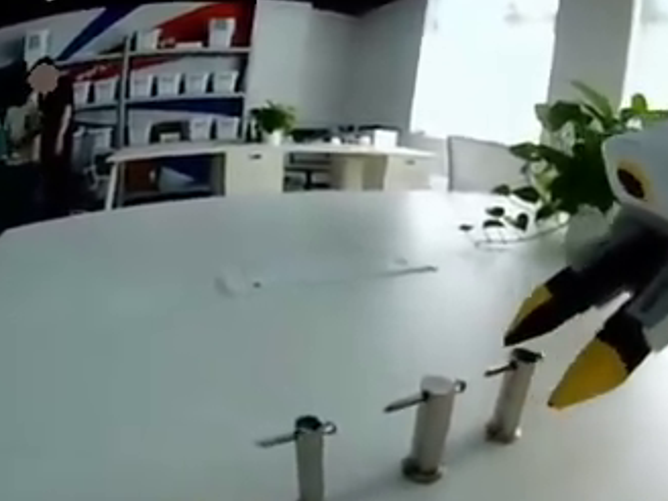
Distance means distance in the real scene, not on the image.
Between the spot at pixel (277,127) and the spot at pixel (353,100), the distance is 2.6 m.
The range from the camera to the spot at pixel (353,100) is 5.5 m.
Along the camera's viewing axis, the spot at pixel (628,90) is 2.1 m out.
